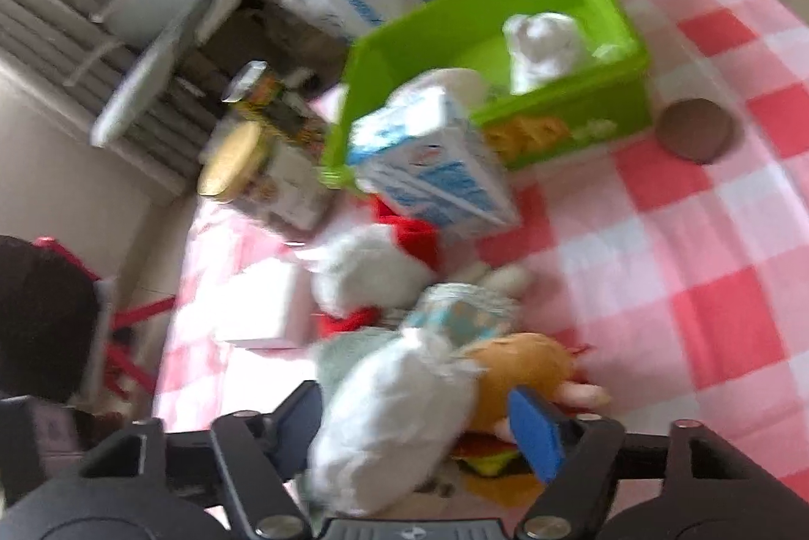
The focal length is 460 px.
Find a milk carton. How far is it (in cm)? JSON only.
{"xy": [417, 152], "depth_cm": 24.3}
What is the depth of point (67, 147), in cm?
130.2
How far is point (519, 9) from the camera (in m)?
0.376
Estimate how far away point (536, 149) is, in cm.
29.8
